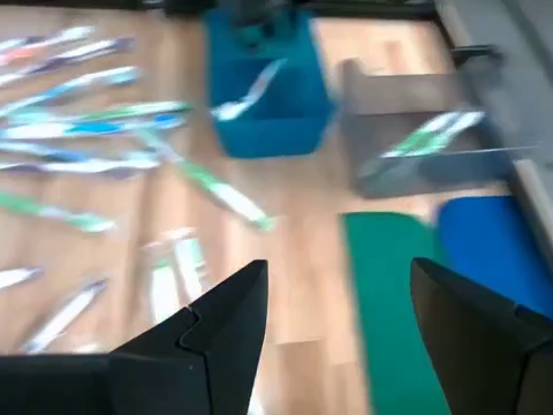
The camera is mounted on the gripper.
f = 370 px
Q1. Check: the spot at pixel x=520, y=315 nearer than 0.039 m to camera? (yes/no)
A1. No

Q2. Guess how far the spot at pixel x=203, y=54 is from the lens. Use a full sentence.
A2. The distance between the lens and the spot at pixel x=203, y=54 is 0.505 m.

Q3. closer one? the spot at pixel x=15, y=113 / the spot at pixel x=318, y=271
Use a full sentence.
A3. Looking at the spot at pixel x=15, y=113 and the spot at pixel x=318, y=271, what sits nearer the lens is the spot at pixel x=318, y=271.

